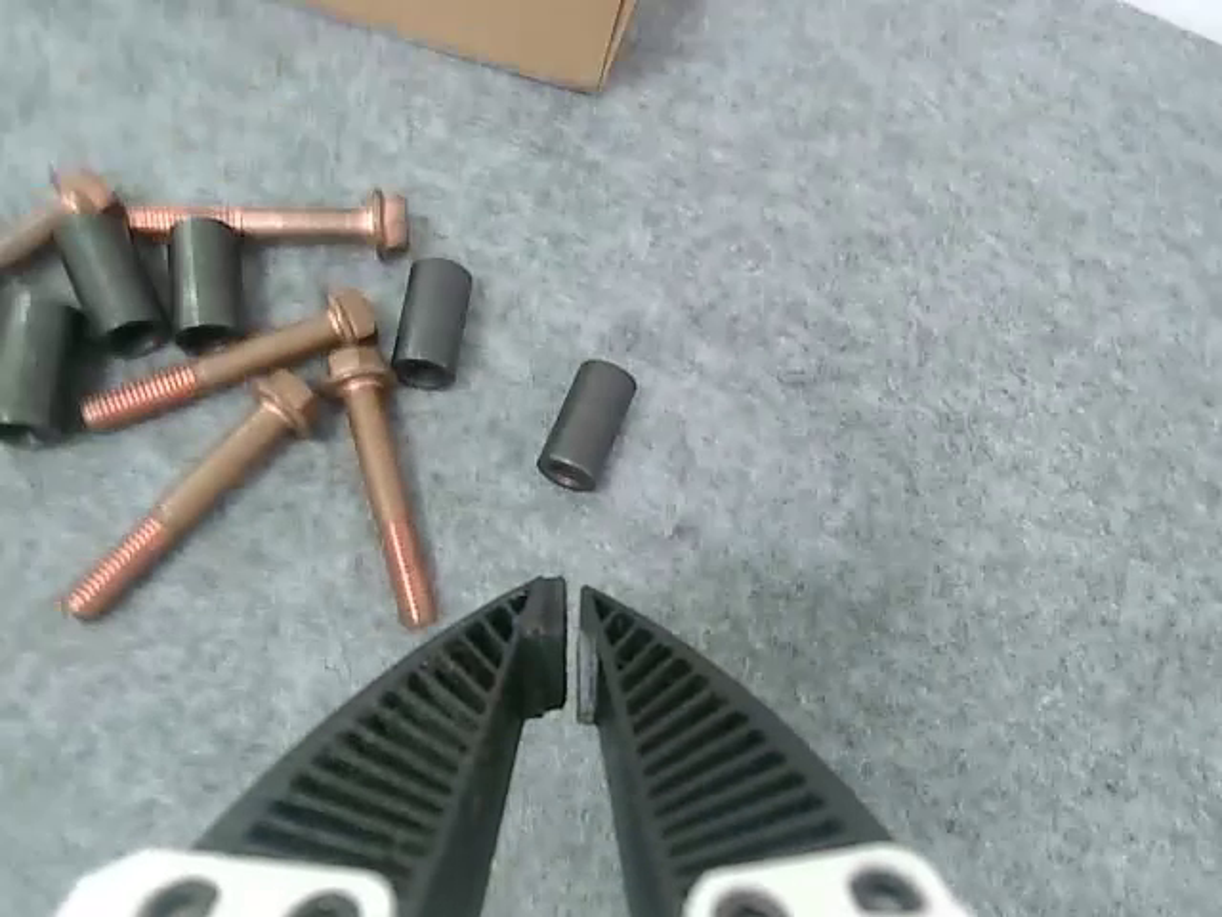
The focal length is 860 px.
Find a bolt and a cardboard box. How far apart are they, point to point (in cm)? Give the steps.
Bolt: at (287, 409), depth ~ 22.0 cm
Cardboard box: at (562, 42), depth ~ 28.0 cm
Offset across the image ~ 13.9 cm
Depth offset = 28.0 - 22.0 = 6.0 cm
Straight-line distance = sqrt(offset across the image**2 + depth offset**2) = sqrt(13.9**2 + 6.0**2) = 15.1 cm
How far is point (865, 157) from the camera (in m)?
0.33
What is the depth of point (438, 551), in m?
0.23
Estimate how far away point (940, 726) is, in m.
0.25
